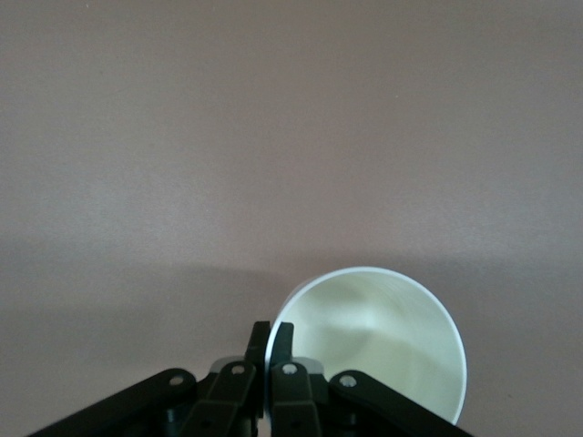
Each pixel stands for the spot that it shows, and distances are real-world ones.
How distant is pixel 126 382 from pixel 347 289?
0.19 m

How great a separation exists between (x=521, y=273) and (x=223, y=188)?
0.25m

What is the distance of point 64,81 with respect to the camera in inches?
10.81

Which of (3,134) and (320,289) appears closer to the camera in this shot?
(320,289)

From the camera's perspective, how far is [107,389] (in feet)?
0.86

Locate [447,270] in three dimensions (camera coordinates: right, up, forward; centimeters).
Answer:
(12.5, -3.9, 28.7)

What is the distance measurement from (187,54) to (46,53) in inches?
4.26

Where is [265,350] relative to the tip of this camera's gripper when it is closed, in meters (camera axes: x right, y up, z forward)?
(-0.001, 0.013, -0.028)

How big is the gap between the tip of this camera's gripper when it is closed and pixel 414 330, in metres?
0.07

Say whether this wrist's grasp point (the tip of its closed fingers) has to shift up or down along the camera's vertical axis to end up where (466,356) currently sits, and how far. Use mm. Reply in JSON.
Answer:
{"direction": "down", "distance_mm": 46}

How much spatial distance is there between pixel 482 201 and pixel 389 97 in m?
0.12

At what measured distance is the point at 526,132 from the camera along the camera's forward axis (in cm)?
29.9

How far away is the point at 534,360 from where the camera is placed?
0.942ft

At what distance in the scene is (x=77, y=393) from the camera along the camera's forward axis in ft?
0.86

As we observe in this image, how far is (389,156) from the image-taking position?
289mm

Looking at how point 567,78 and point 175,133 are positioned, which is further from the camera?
point 567,78

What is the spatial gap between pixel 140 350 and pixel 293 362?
0.19 metres

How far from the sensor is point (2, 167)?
268 millimetres

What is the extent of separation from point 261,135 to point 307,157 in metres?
0.04

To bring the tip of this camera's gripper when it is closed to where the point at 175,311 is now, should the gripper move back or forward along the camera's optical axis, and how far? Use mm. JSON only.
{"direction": "forward", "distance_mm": 106}

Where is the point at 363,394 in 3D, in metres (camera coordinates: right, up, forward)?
(0.020, -0.051, 0.104)

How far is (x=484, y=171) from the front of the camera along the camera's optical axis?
0.965 feet

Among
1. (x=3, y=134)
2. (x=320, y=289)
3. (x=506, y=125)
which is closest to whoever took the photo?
(x=320, y=289)

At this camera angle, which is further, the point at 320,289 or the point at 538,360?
the point at 538,360

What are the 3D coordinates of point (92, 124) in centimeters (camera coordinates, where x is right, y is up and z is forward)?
(-15.8, 7.7, 27.4)

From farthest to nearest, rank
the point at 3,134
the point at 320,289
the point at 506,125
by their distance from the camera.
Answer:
the point at 506,125, the point at 3,134, the point at 320,289

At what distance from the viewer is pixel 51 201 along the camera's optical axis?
0.27m
